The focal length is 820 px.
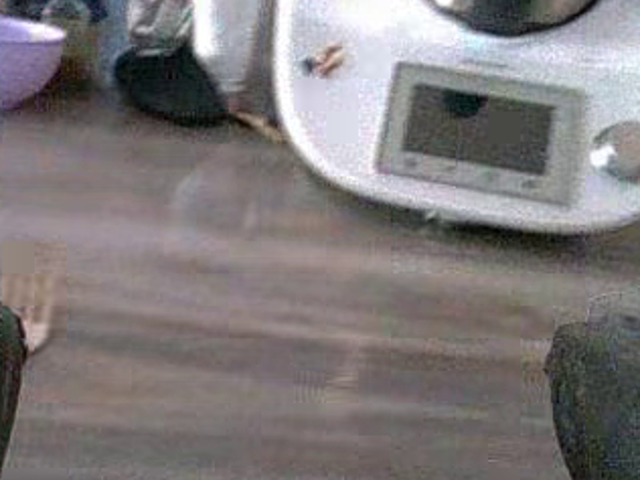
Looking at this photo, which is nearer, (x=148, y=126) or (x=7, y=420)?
(x=7, y=420)

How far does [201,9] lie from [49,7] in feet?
0.45

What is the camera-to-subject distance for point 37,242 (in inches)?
16.00

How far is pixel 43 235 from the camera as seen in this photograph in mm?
417

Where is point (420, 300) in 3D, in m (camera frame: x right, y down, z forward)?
(0.050, 0.032, 0.434)

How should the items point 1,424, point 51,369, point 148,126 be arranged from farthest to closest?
1. point 148,126
2. point 51,369
3. point 1,424

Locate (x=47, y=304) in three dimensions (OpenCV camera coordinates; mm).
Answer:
(-119, 28, 342)

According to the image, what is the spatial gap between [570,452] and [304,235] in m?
0.40

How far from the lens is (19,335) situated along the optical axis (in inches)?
3.72

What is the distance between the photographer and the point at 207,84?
72.0 centimetres

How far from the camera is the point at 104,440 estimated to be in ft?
0.86

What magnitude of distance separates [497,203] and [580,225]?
0.167 ft

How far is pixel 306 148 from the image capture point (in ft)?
1.78

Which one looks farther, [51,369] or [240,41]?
[240,41]

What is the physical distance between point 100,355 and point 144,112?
0.45m

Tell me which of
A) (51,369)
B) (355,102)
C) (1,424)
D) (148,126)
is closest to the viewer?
(1,424)

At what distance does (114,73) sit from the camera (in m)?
0.73

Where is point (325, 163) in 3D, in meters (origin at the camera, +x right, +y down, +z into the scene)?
(0.001, -0.049, 0.539)

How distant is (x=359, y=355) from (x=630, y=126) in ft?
0.93

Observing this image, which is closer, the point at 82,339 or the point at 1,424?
the point at 1,424

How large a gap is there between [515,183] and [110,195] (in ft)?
0.83

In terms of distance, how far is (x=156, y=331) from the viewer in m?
0.34

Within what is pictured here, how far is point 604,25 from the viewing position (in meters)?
0.59
